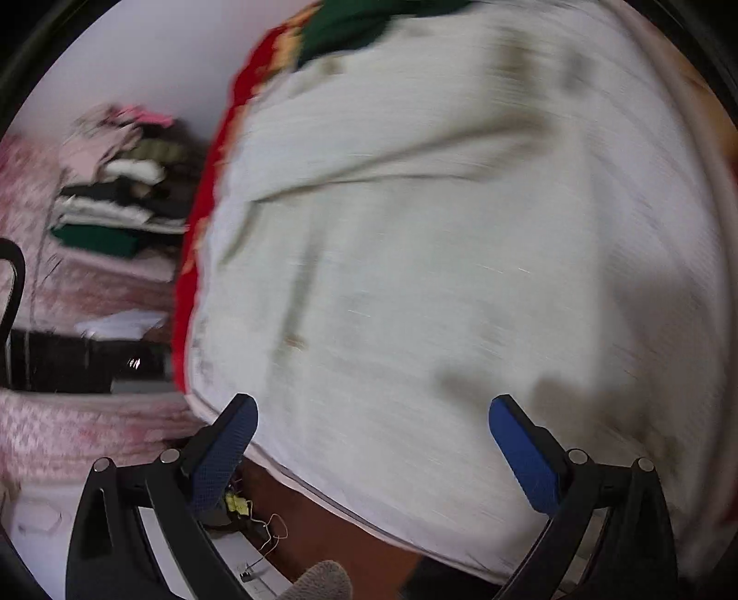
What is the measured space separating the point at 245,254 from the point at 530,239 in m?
0.318

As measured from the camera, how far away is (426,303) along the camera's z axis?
0.546ft

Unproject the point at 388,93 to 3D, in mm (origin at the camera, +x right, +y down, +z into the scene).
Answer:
(16, -209, 212)

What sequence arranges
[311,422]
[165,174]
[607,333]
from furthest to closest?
1. [165,174]
2. [311,422]
3. [607,333]

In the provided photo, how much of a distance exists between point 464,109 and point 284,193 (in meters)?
0.226

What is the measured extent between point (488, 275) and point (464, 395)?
0.220ft

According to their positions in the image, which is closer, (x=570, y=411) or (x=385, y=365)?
(x=570, y=411)

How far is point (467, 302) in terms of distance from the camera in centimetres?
15.0

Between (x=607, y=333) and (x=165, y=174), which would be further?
(x=165, y=174)

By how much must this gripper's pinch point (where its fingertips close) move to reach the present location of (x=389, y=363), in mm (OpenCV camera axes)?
(12, -4, 45)

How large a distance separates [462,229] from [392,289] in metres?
0.059

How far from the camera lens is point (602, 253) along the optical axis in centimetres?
10.4

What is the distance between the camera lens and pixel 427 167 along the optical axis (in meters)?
0.179

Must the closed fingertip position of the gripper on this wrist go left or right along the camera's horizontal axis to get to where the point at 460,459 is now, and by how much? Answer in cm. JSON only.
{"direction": "right", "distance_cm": 5.2}

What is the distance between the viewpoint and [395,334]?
0.176 metres

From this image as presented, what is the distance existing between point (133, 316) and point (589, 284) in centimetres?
195.4

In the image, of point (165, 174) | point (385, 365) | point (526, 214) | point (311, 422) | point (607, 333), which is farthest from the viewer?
point (165, 174)

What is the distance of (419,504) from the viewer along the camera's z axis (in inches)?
5.94

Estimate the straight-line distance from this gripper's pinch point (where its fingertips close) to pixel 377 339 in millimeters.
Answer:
56

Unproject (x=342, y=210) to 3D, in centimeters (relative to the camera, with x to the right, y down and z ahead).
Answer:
(-2.4, -8.7, 22.9)

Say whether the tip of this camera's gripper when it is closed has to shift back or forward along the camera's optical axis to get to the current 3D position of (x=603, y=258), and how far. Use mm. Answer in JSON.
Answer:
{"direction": "back", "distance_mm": 27}

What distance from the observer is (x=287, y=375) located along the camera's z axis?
9.65 inches

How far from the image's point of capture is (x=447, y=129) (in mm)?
171

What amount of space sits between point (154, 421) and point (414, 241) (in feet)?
6.597

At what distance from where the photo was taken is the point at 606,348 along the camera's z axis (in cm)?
10.1

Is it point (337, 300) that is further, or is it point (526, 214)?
point (337, 300)

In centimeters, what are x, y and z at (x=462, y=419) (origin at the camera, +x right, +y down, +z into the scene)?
(5.2, 6.0, 14.7)
